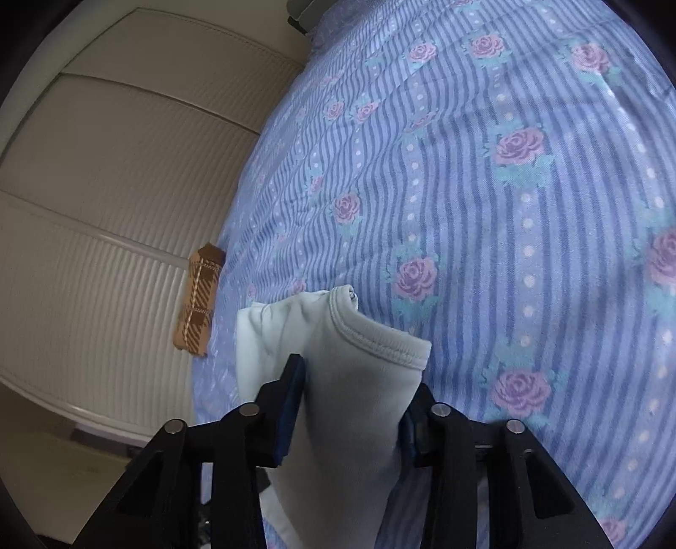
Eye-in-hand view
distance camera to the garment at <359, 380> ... 3.4 inches
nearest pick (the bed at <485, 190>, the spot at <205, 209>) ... the bed at <485, 190>
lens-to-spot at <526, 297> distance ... 2.5 inches
